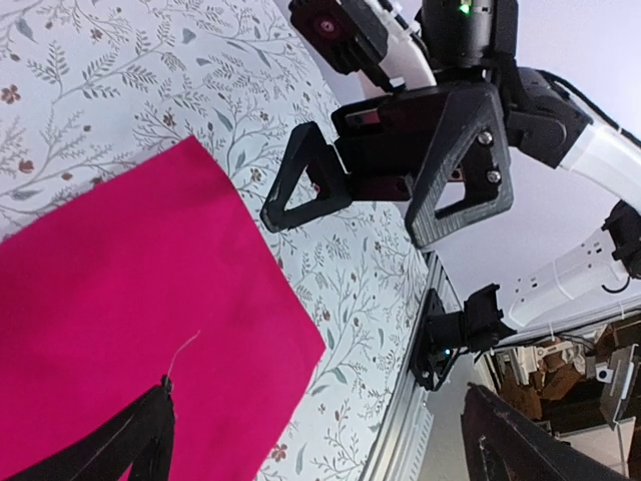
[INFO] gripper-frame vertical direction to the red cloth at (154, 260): Down.
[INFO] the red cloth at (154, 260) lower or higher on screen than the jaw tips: Higher.
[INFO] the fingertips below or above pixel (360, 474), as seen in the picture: Above.
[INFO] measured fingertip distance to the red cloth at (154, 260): 6.8 inches.
